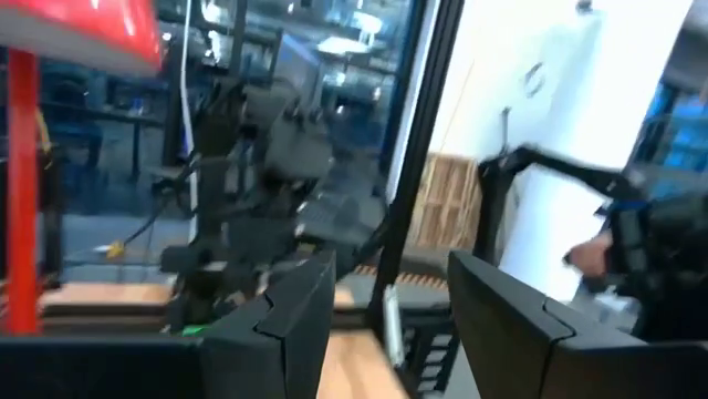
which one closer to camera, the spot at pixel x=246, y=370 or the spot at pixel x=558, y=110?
The spot at pixel x=246, y=370.

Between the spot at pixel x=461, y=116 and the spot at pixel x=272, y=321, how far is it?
346 cm.

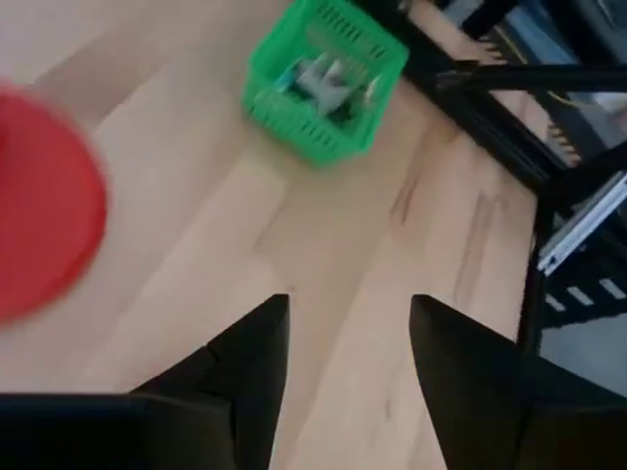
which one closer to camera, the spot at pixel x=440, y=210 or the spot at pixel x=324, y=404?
The spot at pixel x=324, y=404.

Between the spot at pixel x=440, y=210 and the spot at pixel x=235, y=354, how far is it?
42 cm.

